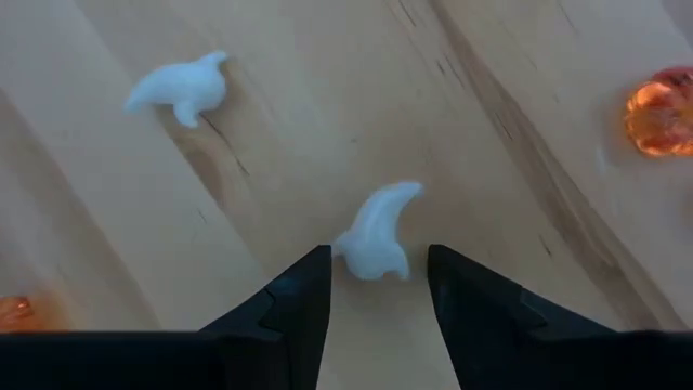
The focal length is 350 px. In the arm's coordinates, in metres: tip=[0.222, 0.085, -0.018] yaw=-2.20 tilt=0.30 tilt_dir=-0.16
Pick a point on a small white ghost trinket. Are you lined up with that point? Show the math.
Small white ghost trinket: pixel (379, 230)
Going straight down, the gripper lands at: (382, 257)
Offset right in the picture ≈ -0.001 m
Offset up in the picture ≈ 0.009 m
Picture right, in the arm's axes = (cos(yaw), sin(yaw)) = (cos(-2.20), sin(-2.20)) = (-0.589, -0.808)
Picture up, in the arm's axes = (-sin(yaw), cos(yaw)) = (0.808, -0.589)
Move = offset right × picture right + offset up × picture up = -0.001 × (-0.589, -0.808) + 0.009 × (0.808, -0.589) = (0.008, -0.004) m
Goal = tip + move = (0.222, 0.085) + (0.008, -0.004) = (0.230, 0.081) m
Length of the move = √(0.008² + (-0.004)²) = 0.009 m
Lined up (within 0.02 m)? 0.009 < 0.02, so yes
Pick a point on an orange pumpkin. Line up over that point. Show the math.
Orange pumpkin: pixel (661, 112)
Going straight down, the gripper lands at: (382, 257)
Offset right in the picture ≈ 0.072 m
Offset up in the picture ≈ 0.042 m
Picture right, in the arm's axes = (cos(yaw), sin(yaw)) = (cos(-2.20), sin(-2.20)) = (-0.589, -0.808)
Picture up, in the arm's axes = (-sin(yaw), cos(yaw)) = (0.808, -0.589)
Move = offset right × picture right + offset up × picture up = 0.072 × (-0.589, -0.808) + 0.042 × (0.808, -0.589) = (-0.008, -0.083) m
Goal = tip + move = (0.222, 0.085) + (-0.008, -0.083) = (0.214, 0.002) m
Length of the move = √((-0.008)² + (-0.083)²) = 0.083 m
Lined up already (within 0.02 m)? 0.083 ≥ 0.02, so no
